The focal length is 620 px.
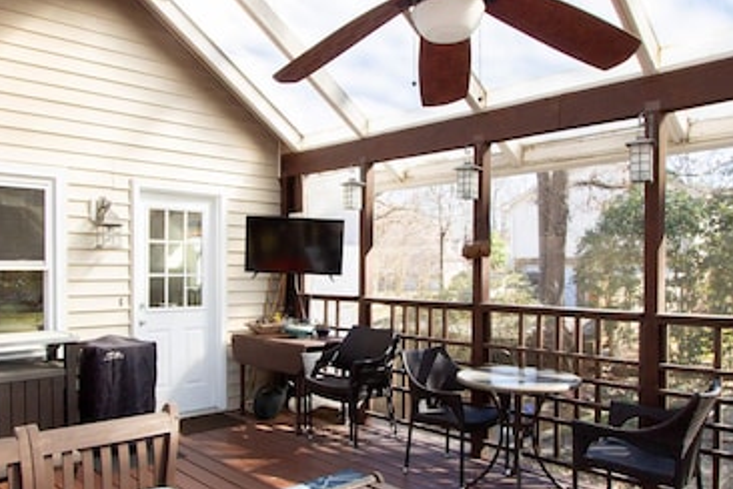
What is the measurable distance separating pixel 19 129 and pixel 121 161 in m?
0.81

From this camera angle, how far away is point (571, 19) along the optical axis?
7.82 feet

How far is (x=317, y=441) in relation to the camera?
16.9 ft

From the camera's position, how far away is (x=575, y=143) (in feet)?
17.9

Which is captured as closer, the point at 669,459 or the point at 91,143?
the point at 669,459

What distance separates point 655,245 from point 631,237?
4.45 metres

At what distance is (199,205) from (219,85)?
1.16m

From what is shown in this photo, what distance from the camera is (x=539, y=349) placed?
4.64 meters

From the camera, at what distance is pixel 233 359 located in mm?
6071

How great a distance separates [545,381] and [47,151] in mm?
4102

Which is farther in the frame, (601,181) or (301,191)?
(601,181)

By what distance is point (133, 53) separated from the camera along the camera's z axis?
5442 millimetres

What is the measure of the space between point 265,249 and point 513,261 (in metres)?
4.79

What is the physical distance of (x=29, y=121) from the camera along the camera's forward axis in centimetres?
482

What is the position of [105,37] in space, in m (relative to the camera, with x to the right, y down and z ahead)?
(-2.19, -1.73, 5.27)

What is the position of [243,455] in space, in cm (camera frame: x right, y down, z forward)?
(-95, 163, 469)

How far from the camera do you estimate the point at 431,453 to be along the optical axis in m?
4.88

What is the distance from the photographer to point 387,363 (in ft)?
17.0

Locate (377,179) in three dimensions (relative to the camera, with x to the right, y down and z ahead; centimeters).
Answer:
(12, -71, 699)

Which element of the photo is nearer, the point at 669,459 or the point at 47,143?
the point at 669,459

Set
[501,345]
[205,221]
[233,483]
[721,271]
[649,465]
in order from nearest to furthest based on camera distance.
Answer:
[649,465]
[233,483]
[501,345]
[205,221]
[721,271]

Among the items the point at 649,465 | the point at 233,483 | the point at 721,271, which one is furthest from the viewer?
the point at 721,271

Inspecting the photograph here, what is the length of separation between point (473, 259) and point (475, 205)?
16.8 inches
